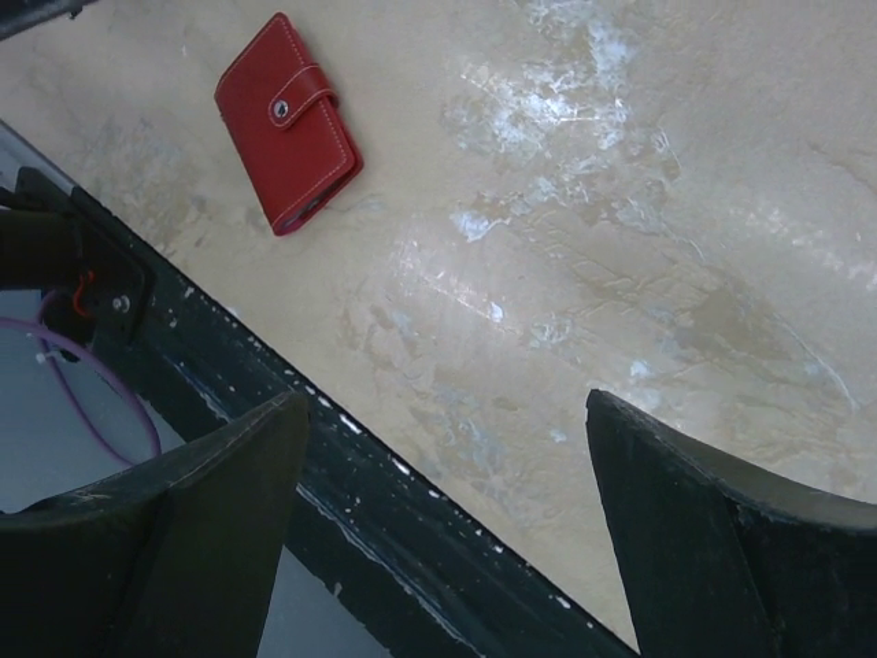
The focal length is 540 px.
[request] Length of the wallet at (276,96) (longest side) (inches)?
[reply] 4.2 in
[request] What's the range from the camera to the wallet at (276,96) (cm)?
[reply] 30.8 cm
